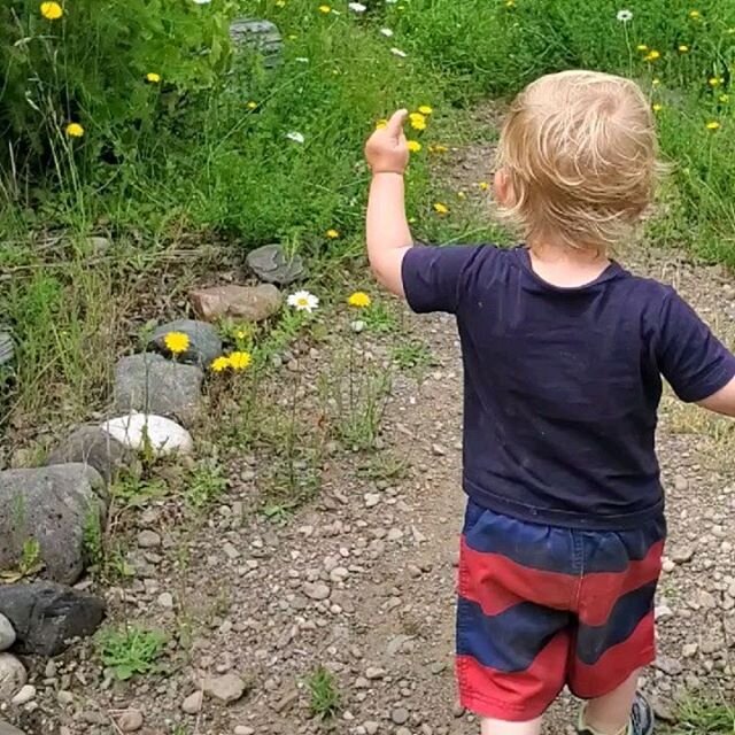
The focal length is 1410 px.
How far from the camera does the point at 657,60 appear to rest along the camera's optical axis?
585cm

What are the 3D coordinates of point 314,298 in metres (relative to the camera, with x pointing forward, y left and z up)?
(4.18, 0.16, 0.21)

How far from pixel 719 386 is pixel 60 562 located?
1.69 meters

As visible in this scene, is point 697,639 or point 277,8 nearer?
point 697,639

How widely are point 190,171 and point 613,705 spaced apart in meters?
2.64

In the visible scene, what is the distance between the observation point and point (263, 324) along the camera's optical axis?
4.17 meters

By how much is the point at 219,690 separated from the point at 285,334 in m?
1.36

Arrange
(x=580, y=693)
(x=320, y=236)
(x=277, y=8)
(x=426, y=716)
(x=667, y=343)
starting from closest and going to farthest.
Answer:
(x=667, y=343) < (x=580, y=693) < (x=426, y=716) < (x=320, y=236) < (x=277, y=8)

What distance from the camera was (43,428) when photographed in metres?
3.67

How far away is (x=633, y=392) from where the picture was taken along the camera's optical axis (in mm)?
2123

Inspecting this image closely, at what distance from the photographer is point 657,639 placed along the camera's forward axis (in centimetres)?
315

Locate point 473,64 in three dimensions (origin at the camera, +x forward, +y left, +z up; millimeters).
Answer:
(6020, -455, 1296)

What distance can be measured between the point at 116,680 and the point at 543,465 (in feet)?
4.09

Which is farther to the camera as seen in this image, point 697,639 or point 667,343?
point 697,639

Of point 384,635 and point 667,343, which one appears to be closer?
point 667,343

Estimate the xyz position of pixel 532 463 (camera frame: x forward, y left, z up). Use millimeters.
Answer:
(2203, -258, -150)

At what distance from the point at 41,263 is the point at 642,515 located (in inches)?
95.3

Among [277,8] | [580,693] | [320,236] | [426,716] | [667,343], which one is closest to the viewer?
[667,343]

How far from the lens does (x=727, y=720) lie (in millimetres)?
2869

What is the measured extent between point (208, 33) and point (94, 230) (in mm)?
792

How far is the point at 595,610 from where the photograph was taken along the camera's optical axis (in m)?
2.26

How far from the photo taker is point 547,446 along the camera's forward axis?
2.18 m

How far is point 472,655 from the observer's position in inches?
93.0
